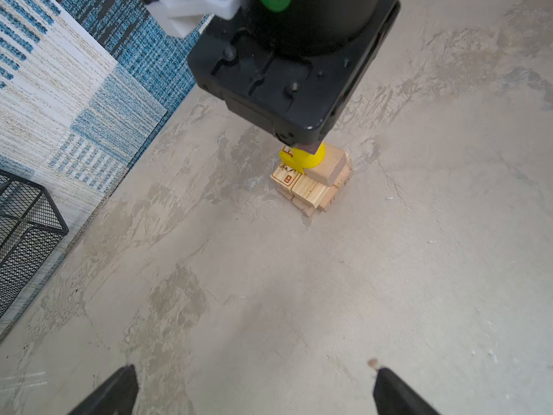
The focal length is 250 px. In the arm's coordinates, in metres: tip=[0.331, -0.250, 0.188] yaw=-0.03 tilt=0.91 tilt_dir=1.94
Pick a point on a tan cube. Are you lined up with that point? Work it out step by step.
Tan cube: pixel (328, 167)
Spot straight below the gripper: (334, 326)
Error right in the picture ~ 0.017 m (measured in the arm's xy plane; from this camera angle, the point appears left of the landing spot)
Error up in the picture ~ 0.131 m
Picture right, in the arm's axes = (cos(yaw), sin(yaw)) = (cos(-0.03), sin(-0.03)) = (1.000, -0.030)
Picture up, in the arm's axes = (-sin(yaw), cos(yaw)) = (0.030, 1.000)
Move = error right * picture right + error up * picture up = 0.017 * (1.000, -0.030) + 0.131 * (0.030, 1.000) = (0.021, 0.130) m
Target = tip + move = (0.331, -0.250) + (0.021, 0.130) = (0.352, -0.120) m
Distance to move = sqrt(0.021**2 + 0.130**2) = 0.132 m
Lined up (within 0.02 m)? 0.132 >= 0.02, so no
